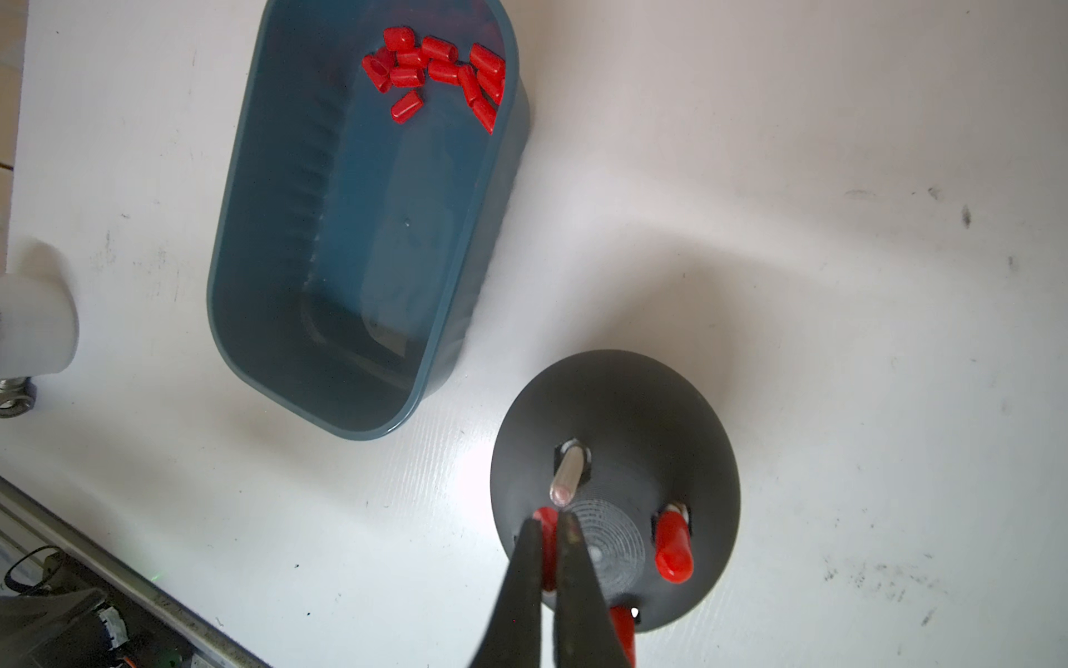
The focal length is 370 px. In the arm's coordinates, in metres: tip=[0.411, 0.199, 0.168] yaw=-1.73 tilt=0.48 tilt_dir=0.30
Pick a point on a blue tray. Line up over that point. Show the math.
Blue tray: pixel (365, 205)
Spot straight below the gripper: (570, 473)
Gap right in the picture ~ -0.181 m
Gap up in the picture ~ 0.130 m
Picture right, in the arm's axes = (cos(yaw), sin(yaw)) = (cos(-1.73), sin(-1.73)) = (-0.159, -0.987)
Picture up, in the arm's axes = (-sin(yaw), cos(yaw)) = (0.987, -0.159)
Move = gap right * picture right + gap up * picture up = -0.181 * (-0.159, -0.987) + 0.130 * (0.987, -0.159) = (0.157, 0.158) m
Target = tip + move = (0.411, 0.199) + (0.157, 0.158) = (0.568, 0.357) m
Length of the move = sqrt(0.157**2 + 0.158**2) = 0.223 m
Already lined up (within 0.02 m)? 0.223 >= 0.02, so no
